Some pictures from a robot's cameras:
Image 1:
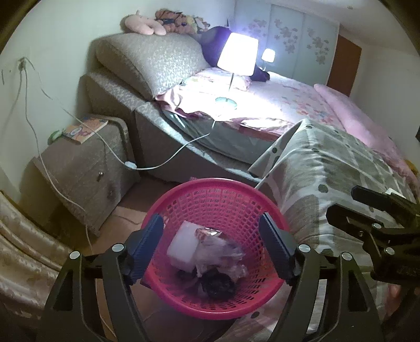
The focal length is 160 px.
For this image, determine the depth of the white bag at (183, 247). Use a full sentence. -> The z-distance from the camera to the white bag at (183, 247) is 247 millimetres.
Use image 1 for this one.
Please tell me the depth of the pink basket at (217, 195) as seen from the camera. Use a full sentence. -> Measured from the camera, the pink basket at (217, 195) is 277 millimetres away.
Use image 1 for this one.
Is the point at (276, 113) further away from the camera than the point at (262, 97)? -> no
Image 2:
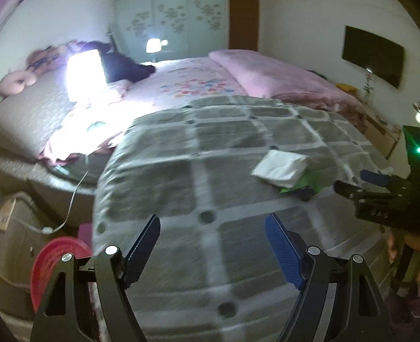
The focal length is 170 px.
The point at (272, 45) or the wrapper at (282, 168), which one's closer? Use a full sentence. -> In this photo, of the wrapper at (282, 168) and the point at (272, 45), the one closer to the camera is the wrapper at (282, 168).
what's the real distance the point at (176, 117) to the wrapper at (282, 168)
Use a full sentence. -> The Euclidean distance from the point at (176, 117) to the wrapper at (282, 168) measures 232 millimetres.
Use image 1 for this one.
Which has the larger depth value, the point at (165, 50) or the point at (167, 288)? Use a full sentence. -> Comparing how far the point at (165, 50) and the point at (167, 288) are from the camera, the farther is the point at (165, 50).
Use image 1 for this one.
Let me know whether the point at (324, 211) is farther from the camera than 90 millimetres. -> yes
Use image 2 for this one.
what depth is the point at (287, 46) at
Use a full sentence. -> Measured from the camera, the point at (287, 46) is 2387 millimetres away.
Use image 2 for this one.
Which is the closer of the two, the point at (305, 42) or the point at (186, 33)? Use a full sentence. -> Out of the point at (305, 42) and the point at (186, 33), closest to the camera is the point at (305, 42).
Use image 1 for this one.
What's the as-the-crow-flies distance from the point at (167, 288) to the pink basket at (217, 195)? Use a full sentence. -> The vector from the point at (167, 288) to the pink basket at (217, 195) has a length of 171 millimetres.
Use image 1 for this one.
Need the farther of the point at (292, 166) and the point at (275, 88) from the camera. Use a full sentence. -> Depth comparison of the point at (292, 166) and the point at (275, 88): the farther is the point at (275, 88).
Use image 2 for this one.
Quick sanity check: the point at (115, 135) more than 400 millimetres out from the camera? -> yes
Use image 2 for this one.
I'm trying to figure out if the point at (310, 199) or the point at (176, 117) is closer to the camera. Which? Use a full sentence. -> The nearer to the camera, of the point at (310, 199) and the point at (176, 117), is the point at (310, 199).
